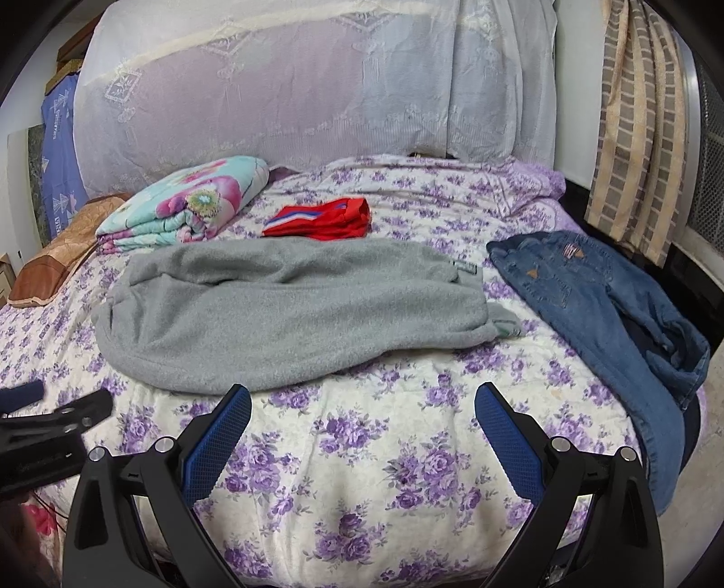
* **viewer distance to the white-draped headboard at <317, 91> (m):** 0.650
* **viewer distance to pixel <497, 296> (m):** 0.415
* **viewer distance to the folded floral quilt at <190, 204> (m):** 0.480
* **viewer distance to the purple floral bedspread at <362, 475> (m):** 0.199
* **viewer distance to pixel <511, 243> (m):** 0.524
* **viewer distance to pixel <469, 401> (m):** 0.267
